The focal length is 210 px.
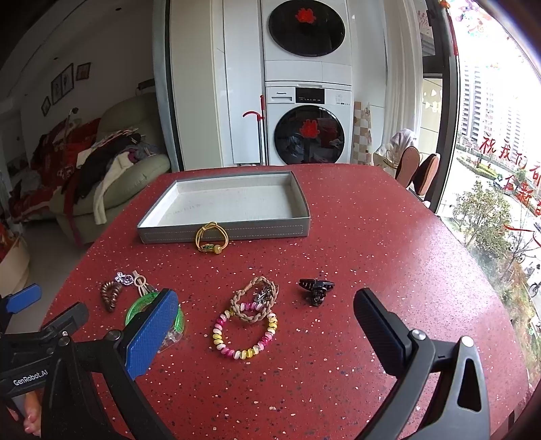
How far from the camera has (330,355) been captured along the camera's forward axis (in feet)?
0.562

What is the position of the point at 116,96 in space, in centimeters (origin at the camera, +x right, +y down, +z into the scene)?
(-163.4, -147.5, 147.5)

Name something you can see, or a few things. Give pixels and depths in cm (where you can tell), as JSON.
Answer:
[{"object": "green bangle", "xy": [140, 305]}, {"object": "braided bracelet", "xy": [254, 300]}, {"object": "gold cord bracelet", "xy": [211, 237]}, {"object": "pink-yellow bead bracelet", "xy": [245, 333]}, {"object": "red speckled table", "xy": [372, 237], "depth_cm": 31.6}, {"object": "window", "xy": [490, 169]}]

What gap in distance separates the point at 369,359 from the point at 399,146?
3.748 feet

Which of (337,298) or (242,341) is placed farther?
(337,298)

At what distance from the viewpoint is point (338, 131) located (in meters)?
1.257

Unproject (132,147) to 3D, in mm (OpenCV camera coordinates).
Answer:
(-852, -535, 1062)

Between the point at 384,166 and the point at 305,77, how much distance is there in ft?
2.486

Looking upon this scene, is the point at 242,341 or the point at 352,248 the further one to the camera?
the point at 352,248

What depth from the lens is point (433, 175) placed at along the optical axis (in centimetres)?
80.0

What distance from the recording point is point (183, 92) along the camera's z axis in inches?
36.59

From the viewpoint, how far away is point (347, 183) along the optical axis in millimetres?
495

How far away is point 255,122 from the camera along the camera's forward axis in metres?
1.308

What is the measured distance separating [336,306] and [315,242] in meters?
0.120

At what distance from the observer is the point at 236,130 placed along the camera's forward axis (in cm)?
135.5

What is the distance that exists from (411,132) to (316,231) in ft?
3.428

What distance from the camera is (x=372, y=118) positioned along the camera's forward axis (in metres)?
1.297

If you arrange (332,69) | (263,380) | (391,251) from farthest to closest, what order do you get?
(332,69) > (391,251) > (263,380)
